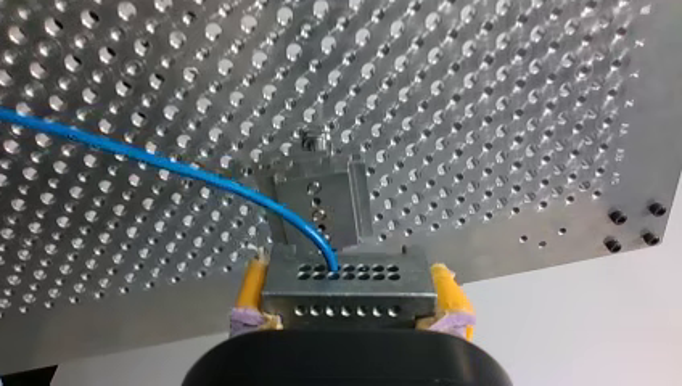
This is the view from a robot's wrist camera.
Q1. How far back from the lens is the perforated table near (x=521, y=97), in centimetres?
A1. 30.6 cm.

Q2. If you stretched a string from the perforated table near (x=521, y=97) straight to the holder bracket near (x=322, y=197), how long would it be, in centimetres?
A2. 17.4 cm.

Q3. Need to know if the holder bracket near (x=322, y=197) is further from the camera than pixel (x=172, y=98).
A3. No.

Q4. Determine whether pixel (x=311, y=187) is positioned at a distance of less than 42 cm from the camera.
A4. Yes.

